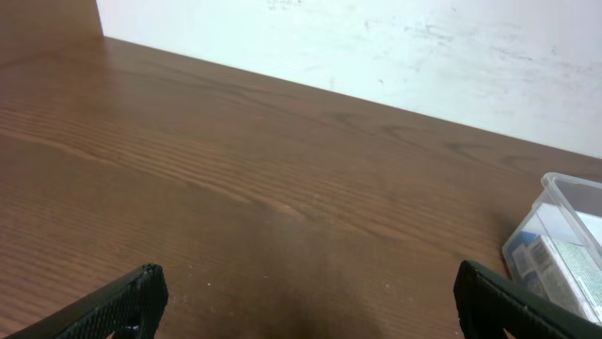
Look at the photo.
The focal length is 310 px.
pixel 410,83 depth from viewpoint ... 566 mm
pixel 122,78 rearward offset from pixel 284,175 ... 128 mm
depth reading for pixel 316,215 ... 340 mm
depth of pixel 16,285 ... 230 mm
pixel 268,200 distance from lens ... 346 mm
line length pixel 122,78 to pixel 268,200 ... 364 mm
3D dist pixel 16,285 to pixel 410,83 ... 591 mm
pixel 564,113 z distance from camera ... 543 mm
